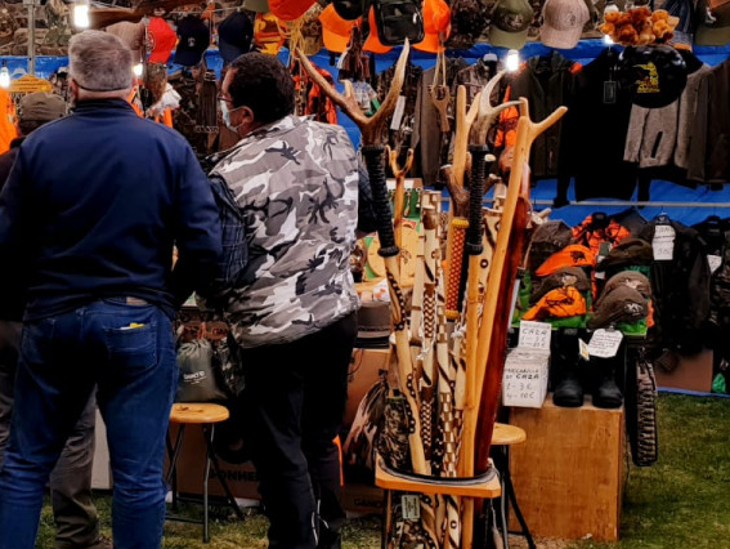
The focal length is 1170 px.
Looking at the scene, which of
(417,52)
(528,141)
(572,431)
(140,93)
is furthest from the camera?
(417,52)

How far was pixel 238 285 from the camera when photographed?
345cm

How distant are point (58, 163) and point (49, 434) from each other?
76 cm

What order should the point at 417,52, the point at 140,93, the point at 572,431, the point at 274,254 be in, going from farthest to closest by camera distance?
1. the point at 417,52
2. the point at 140,93
3. the point at 572,431
4. the point at 274,254

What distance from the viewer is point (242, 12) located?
695 cm

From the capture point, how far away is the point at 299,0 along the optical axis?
5848 millimetres

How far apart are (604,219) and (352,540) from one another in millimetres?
3829

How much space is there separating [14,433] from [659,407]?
4751 mm

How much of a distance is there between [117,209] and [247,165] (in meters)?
0.46

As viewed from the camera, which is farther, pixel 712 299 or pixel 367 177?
pixel 712 299

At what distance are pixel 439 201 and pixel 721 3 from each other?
163 inches

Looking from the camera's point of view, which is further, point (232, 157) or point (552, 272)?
point (552, 272)

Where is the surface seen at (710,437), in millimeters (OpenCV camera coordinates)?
(1801, 856, 6387)

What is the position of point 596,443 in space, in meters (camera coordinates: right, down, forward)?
(0.86, 0.63, 4.50)

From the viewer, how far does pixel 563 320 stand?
462cm

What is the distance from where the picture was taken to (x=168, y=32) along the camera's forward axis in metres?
6.72

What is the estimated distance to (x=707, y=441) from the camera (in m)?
6.30

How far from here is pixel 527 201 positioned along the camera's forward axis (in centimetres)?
259

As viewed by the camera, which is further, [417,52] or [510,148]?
[417,52]

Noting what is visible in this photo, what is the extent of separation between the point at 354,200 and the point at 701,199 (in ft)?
16.1

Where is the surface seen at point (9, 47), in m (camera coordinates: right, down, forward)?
(-2.07, -1.33, 6.63)

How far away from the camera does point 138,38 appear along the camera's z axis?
5.97 meters

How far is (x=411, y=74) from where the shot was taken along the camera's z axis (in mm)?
7919
